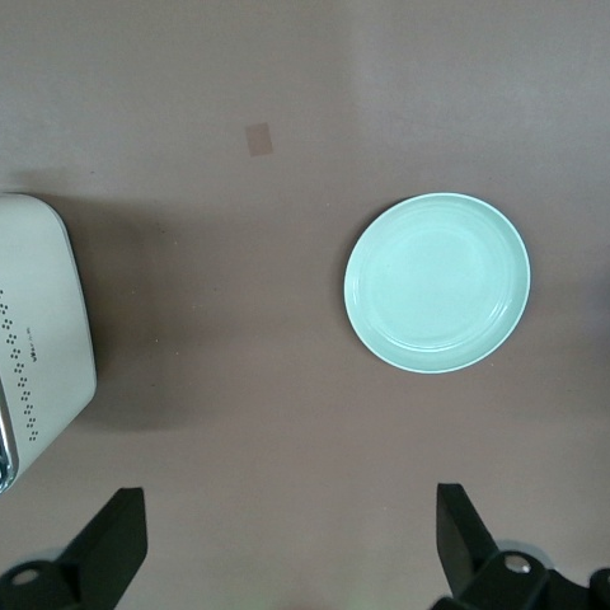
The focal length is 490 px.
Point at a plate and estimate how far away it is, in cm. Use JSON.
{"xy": [439, 272], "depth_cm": 53.8}
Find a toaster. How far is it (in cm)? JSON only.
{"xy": [4, 348], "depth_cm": 39.8}
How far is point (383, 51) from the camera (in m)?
0.48
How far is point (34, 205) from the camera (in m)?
0.48
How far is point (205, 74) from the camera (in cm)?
48.3
